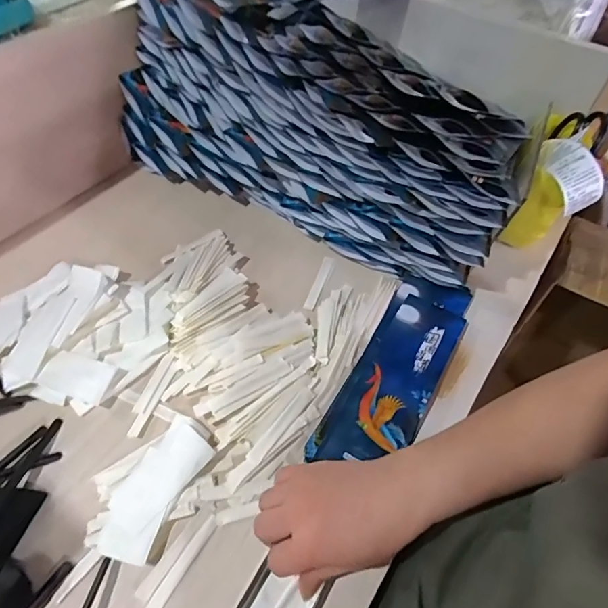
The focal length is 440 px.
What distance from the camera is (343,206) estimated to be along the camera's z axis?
0.55 meters

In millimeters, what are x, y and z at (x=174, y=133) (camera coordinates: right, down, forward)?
(-176, -231, 596)

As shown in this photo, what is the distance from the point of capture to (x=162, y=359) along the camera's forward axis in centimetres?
48.7

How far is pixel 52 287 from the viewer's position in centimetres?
53.3

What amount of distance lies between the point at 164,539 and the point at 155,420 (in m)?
0.11

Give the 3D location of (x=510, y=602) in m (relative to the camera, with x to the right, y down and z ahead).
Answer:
(0.121, 0.176, 0.264)

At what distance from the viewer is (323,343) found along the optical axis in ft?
1.65

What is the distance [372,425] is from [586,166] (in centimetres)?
37.9

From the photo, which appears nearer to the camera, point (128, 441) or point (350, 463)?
point (350, 463)

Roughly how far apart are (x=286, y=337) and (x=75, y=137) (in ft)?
1.35

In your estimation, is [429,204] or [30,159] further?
[30,159]

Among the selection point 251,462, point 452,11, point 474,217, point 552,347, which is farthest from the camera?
point 552,347

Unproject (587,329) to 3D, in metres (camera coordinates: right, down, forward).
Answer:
(0.599, 0.056, 0.959)

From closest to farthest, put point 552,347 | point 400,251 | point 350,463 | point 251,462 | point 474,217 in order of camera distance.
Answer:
point 350,463 → point 251,462 → point 474,217 → point 400,251 → point 552,347

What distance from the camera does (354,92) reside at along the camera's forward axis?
48.0cm

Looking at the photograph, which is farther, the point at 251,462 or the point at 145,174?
the point at 145,174

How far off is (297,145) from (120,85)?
27.4 cm

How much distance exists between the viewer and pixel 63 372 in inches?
17.78

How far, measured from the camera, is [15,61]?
52.3 centimetres

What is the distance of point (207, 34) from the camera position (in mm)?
517

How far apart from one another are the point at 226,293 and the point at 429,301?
24.6 cm

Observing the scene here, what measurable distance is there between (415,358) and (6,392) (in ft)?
1.45

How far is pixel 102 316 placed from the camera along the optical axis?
1.640ft
